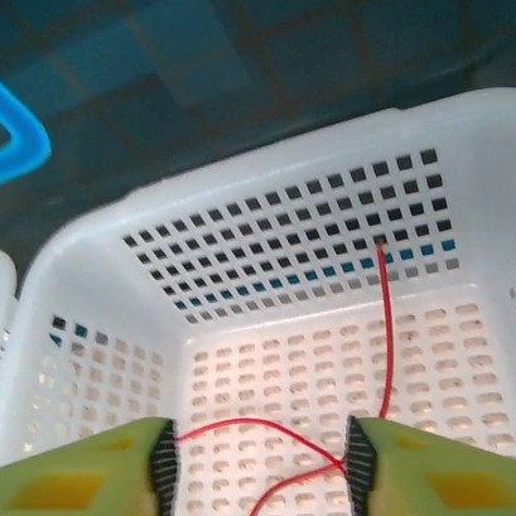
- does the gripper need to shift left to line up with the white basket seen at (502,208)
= No.
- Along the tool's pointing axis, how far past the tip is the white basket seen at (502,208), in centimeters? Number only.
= 13.4
